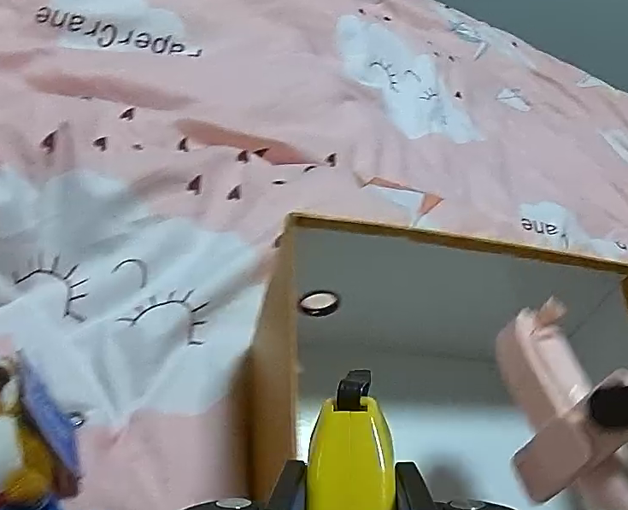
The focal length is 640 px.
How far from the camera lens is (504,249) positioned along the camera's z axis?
35.1 cm

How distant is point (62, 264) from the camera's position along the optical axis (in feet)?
1.289

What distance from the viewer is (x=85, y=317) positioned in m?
0.379

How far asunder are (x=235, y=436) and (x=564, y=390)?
0.182 m

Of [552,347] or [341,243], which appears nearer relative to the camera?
[552,347]

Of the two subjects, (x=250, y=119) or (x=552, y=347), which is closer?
(x=552, y=347)

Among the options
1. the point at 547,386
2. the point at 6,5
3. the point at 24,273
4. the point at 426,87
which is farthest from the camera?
the point at 426,87

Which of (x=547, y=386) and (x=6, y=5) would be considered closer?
(x=547, y=386)

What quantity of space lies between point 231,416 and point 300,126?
0.326m

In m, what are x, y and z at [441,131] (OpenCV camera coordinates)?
(0.157, -0.156, 0.779)

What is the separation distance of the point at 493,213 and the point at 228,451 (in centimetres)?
44.3

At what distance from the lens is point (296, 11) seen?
735 mm

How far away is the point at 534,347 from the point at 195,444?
0.619ft

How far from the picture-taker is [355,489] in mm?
125

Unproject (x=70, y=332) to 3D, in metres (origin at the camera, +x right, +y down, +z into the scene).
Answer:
(-0.150, 0.045, 0.369)

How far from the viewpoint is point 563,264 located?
360 mm

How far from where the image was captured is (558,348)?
293 millimetres

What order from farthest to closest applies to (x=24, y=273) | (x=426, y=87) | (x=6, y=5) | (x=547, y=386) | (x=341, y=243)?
(x=426, y=87) → (x=6, y=5) → (x=24, y=273) → (x=341, y=243) → (x=547, y=386)

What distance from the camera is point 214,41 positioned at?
655mm

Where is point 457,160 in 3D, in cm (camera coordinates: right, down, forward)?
(16.9, -11.5, 74.1)

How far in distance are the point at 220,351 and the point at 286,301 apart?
0.114 metres

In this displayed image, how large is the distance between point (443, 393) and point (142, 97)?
341mm

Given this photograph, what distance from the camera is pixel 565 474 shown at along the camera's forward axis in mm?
251
